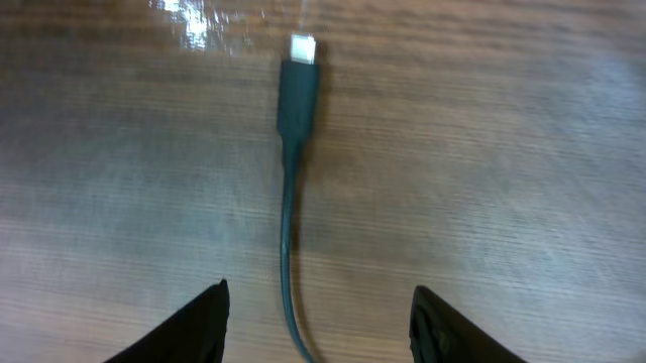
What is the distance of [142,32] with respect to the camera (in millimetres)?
102

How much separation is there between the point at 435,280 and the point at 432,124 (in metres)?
0.066

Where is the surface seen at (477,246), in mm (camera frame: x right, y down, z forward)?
(61, 25, 125)

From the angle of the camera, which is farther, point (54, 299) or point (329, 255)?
point (54, 299)

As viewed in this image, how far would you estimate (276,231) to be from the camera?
131mm

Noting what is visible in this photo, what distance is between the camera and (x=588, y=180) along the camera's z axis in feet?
0.360

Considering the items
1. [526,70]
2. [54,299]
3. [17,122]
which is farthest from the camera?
[54,299]

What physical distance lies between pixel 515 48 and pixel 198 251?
0.136 m

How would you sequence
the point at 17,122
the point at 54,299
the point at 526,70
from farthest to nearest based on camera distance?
the point at 54,299, the point at 17,122, the point at 526,70

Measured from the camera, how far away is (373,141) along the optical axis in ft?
0.363

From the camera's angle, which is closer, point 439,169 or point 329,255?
point 439,169

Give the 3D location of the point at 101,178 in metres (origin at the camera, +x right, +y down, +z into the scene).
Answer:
(-0.086, -0.001, 0.128)

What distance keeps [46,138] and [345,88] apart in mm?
113

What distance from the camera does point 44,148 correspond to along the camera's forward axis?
12.4 centimetres

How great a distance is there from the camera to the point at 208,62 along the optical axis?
104 mm

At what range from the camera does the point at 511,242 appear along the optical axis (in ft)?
0.403

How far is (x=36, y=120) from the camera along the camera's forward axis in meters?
0.119

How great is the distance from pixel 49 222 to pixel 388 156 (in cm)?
14.5

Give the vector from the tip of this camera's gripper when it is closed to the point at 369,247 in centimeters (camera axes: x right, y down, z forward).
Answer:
(2.0, -0.8, 3.5)

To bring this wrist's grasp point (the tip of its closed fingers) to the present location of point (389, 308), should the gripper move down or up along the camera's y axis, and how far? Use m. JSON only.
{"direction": "down", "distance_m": 0.021}

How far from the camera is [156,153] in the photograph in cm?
12.0

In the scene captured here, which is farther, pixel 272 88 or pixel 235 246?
pixel 235 246

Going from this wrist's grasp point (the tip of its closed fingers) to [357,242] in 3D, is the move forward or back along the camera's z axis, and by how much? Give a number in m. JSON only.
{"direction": "forward", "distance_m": 0.034}

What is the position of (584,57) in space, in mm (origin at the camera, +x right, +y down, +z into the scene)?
(77, -36, 94)

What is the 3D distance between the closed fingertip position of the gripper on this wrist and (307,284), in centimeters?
4.8

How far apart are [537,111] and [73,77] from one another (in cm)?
15.3

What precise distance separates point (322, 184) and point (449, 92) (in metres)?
0.052
